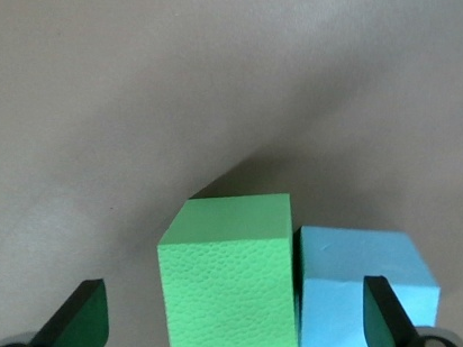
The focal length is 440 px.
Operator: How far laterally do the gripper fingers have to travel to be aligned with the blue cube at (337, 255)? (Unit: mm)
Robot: 49 millimeters to the right
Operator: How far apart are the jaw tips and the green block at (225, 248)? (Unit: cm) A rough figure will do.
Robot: 3 centimeters
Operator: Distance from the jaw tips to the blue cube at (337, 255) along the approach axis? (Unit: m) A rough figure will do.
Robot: 0.06 meters
